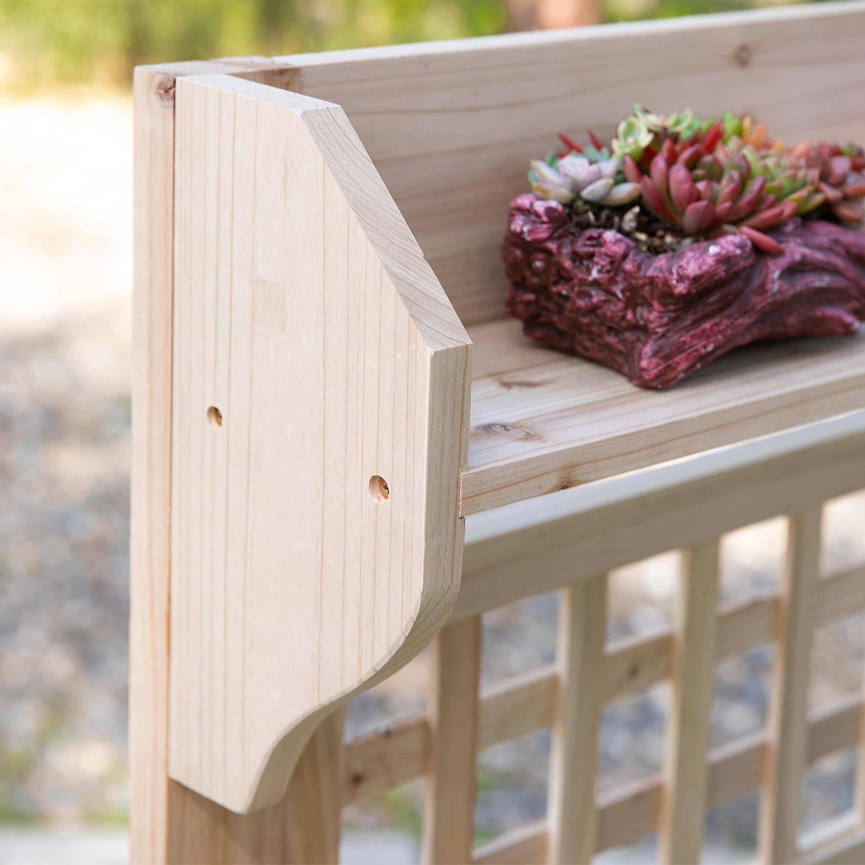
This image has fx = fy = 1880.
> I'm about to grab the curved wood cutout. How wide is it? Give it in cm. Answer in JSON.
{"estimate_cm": 12.2}
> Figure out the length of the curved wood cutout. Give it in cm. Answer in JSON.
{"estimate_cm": 29.6}
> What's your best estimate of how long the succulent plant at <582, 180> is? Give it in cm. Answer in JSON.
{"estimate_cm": 5.2}
